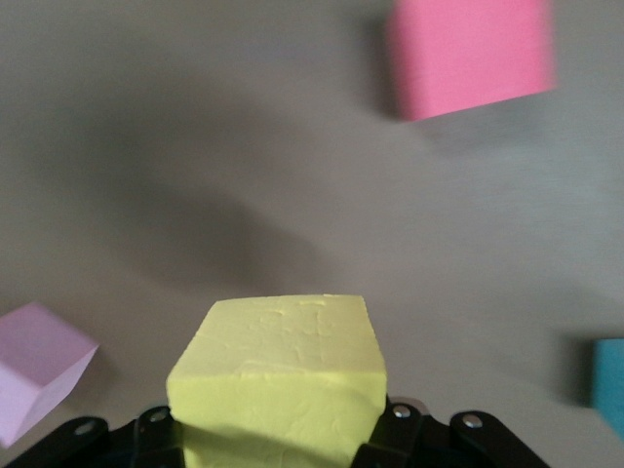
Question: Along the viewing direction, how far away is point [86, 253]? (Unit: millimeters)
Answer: 288 millimeters

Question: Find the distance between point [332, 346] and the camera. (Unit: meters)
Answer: 0.121 meters

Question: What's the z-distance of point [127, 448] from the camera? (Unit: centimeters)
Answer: 10.4 centimeters

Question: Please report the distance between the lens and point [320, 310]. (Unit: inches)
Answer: 5.9 inches

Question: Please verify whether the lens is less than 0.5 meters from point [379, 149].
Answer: yes

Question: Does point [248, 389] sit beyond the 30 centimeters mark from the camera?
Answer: no

